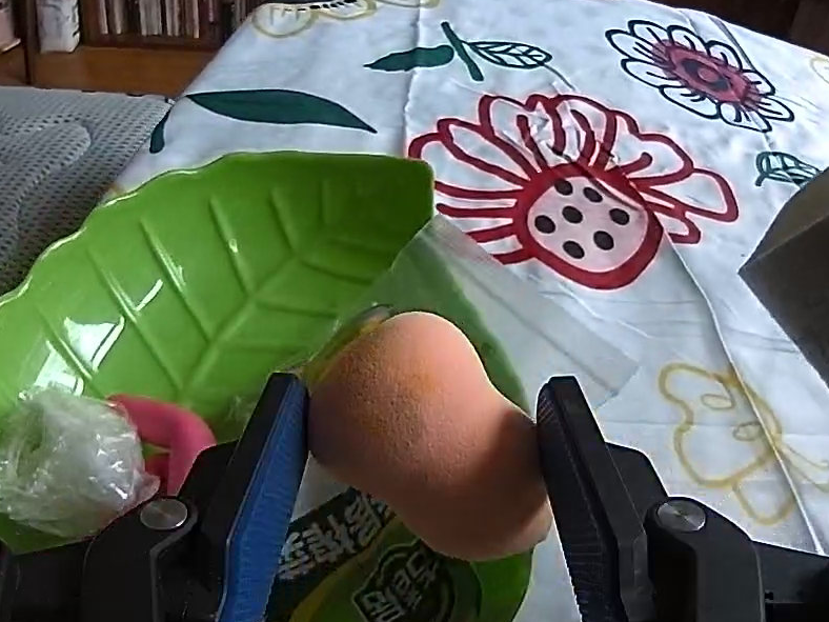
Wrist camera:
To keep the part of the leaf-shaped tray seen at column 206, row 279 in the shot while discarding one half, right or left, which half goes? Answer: right
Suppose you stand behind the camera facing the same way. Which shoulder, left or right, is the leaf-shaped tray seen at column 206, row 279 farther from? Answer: right
